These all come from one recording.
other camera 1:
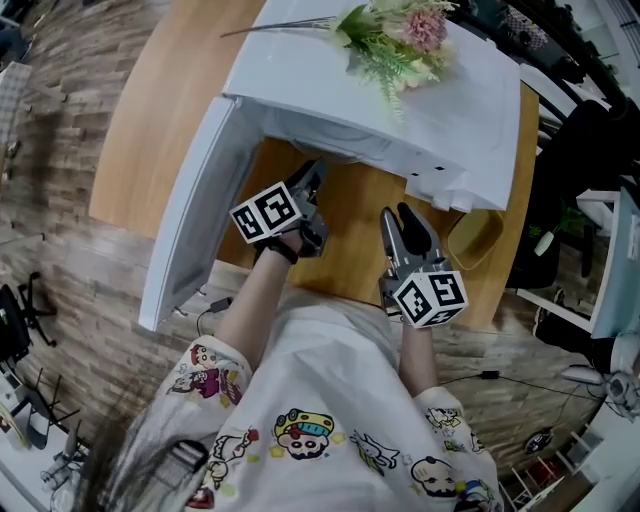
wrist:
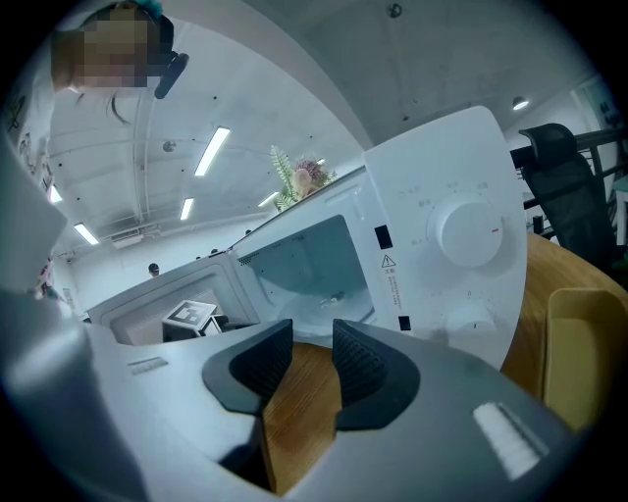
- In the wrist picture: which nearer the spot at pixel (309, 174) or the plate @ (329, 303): the spot at pixel (309, 174)
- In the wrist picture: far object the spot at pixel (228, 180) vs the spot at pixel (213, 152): the spot at pixel (228, 180)
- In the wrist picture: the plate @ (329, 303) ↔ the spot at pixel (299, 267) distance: 19.1 cm
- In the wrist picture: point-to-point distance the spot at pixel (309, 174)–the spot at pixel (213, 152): 273.9 cm
